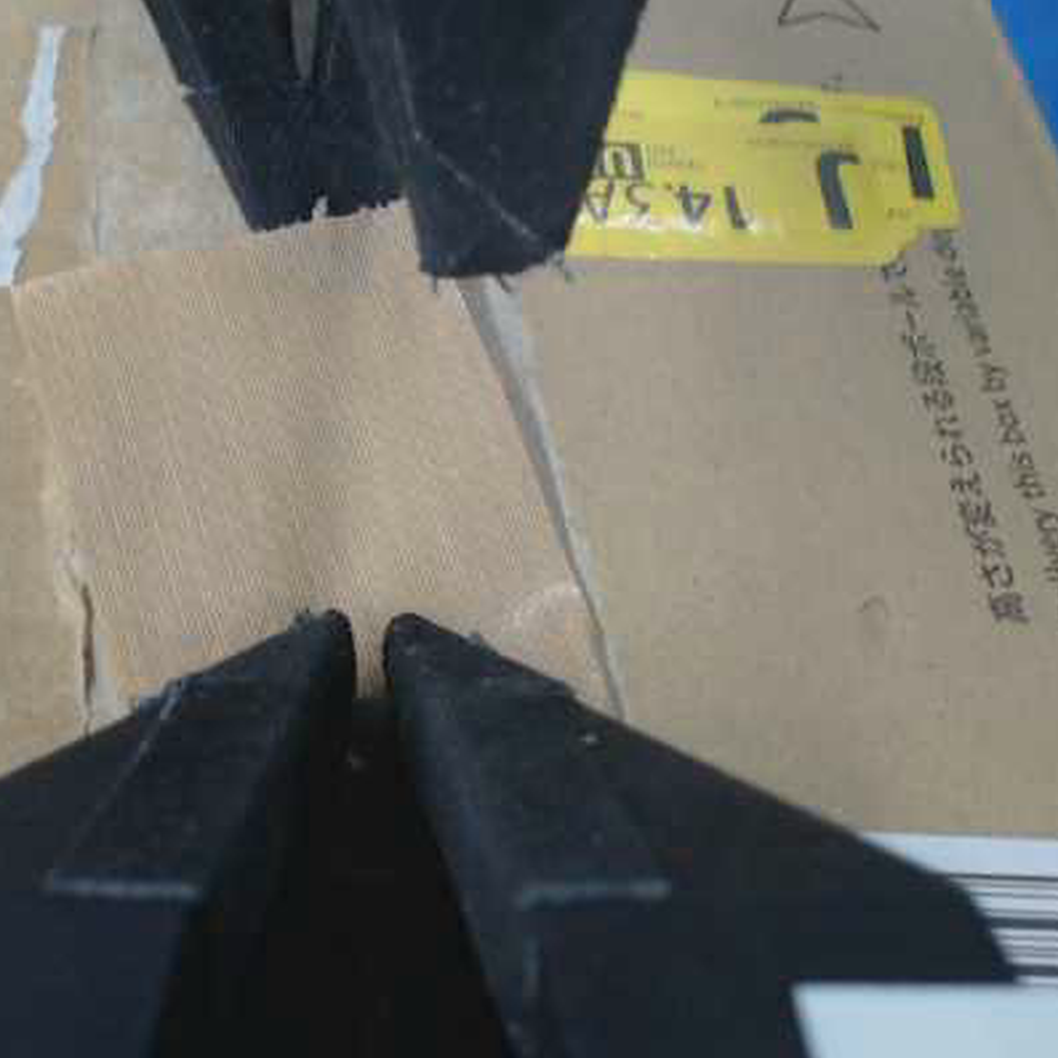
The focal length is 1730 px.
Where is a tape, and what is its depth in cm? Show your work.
Pixel: (259, 457)
Edges: (74, 545), (523, 442)
Span in the image = √((523 - 74)² + (545 - 442)²) = 461 px
Actual span ≈ 5.0 cm
Distance = focal length · actual span / span in the image = 1730 · 5.0 / 461 = 18.8 cm
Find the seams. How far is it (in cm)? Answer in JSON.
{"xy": [539, 497], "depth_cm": 18.5}
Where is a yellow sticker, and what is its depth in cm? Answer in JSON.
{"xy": [758, 187], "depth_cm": 21.8}
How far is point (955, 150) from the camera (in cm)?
22.6
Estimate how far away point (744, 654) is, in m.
0.179
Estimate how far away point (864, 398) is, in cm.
20.1
